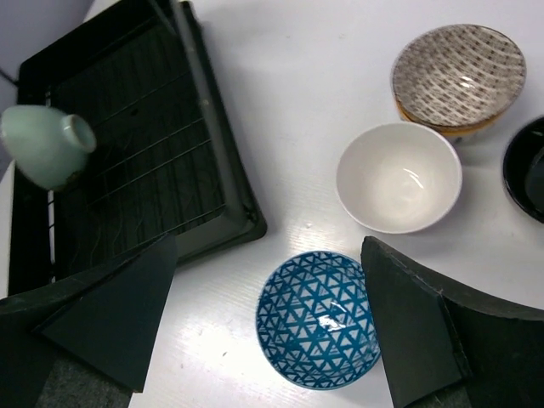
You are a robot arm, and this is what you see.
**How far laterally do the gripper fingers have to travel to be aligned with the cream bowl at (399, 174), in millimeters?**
Right: 137 mm.

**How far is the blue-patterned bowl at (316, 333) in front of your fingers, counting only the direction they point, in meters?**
0.03 m.

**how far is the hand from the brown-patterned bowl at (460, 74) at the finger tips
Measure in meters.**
0.34 m.

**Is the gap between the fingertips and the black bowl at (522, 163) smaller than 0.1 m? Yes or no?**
No.

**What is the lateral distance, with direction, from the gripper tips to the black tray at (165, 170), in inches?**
Left: 6 in.

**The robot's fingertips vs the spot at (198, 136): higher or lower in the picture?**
Lower.

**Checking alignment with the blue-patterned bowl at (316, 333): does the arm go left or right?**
Right.

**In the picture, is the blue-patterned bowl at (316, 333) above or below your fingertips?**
Below.

